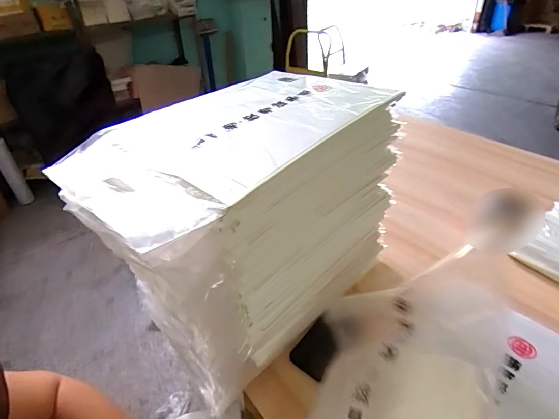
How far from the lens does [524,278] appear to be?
2.457 ft

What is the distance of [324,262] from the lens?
62.1cm

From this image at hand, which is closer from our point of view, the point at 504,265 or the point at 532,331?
the point at 532,331

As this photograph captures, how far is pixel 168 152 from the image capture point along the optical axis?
0.43 meters

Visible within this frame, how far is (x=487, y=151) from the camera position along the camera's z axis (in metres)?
1.22

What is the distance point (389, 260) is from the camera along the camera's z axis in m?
0.81

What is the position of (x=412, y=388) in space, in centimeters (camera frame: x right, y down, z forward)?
(14.0, 18.8, 37.2)

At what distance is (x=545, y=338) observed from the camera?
646mm

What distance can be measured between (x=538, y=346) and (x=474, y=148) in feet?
2.66

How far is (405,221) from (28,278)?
2125 mm

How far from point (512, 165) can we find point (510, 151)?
7.0 cm

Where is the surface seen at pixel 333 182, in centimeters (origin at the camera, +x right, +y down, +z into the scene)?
(8.1, -4.1, 51.7)

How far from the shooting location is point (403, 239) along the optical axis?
34.64 inches

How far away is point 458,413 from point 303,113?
39.3cm

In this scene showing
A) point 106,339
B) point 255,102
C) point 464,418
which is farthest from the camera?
point 106,339

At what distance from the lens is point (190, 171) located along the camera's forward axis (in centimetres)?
39.1

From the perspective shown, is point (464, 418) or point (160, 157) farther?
point (160, 157)

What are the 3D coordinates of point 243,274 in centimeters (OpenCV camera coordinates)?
(-4.6, 8.3, 44.2)

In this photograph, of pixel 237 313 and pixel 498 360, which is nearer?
pixel 237 313

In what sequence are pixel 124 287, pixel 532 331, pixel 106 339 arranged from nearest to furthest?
pixel 532 331 → pixel 106 339 → pixel 124 287

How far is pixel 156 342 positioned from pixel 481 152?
60.71 inches

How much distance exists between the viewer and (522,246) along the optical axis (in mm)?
774

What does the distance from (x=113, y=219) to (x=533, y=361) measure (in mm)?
703
